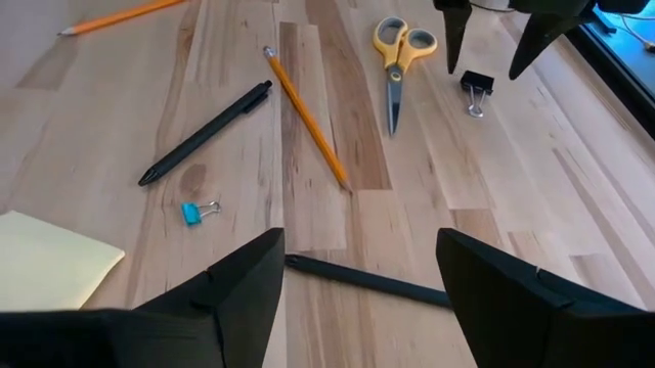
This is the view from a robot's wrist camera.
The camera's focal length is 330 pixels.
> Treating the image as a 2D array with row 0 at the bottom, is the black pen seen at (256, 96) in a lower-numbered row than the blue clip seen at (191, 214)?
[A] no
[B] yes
A
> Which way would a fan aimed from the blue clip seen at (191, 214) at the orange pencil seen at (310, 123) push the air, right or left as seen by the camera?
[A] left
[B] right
B
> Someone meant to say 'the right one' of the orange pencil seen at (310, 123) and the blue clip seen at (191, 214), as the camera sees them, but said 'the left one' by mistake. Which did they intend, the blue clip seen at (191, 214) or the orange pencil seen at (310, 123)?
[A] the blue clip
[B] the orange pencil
B
